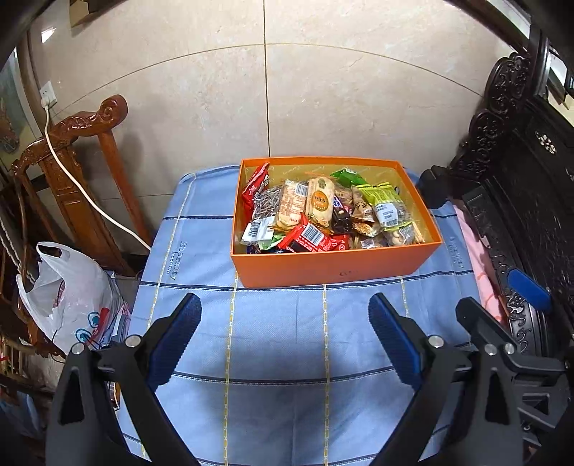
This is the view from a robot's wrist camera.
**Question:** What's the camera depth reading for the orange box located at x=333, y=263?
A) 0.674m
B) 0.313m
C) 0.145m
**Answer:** B)

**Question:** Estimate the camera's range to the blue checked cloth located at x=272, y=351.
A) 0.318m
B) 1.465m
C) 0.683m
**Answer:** A)

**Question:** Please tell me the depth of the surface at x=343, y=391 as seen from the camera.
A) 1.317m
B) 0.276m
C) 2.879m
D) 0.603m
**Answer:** B)

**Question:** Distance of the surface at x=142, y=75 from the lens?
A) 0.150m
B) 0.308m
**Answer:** B)

